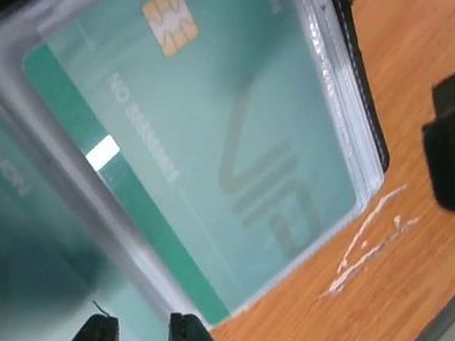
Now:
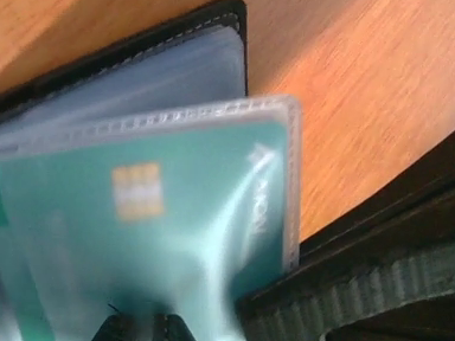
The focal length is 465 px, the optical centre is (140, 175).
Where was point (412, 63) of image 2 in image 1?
out of view
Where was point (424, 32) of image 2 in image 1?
out of view
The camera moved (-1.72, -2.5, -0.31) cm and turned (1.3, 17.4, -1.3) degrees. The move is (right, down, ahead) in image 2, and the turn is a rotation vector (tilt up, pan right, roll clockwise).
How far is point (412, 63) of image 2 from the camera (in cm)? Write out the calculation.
Same point in image 1: out of view, so can't triangulate
Depth by eye ≈ 20.1 cm
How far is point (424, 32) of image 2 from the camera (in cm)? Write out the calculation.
Same point in image 1: out of view, so can't triangulate
Depth by eye ≈ 19.7 cm
